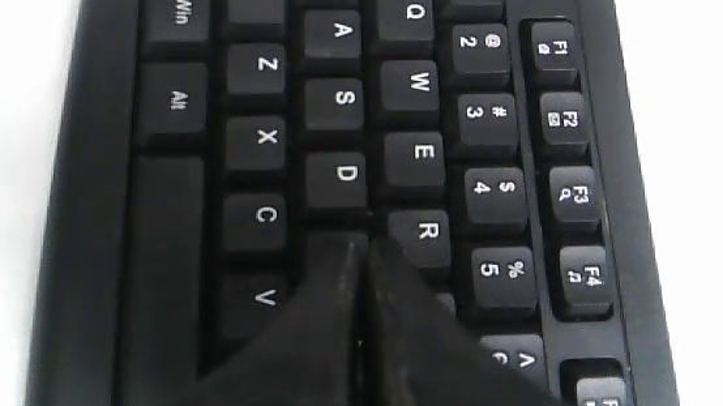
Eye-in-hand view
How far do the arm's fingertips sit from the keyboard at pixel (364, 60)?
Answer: The fingertips are 2.7 inches from the keyboard.
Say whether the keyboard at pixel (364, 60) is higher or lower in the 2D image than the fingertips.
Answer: In the 2D image, the keyboard at pixel (364, 60) appears higher than the fingertips.
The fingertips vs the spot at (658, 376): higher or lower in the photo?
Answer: The fingertips are higher in the photo.
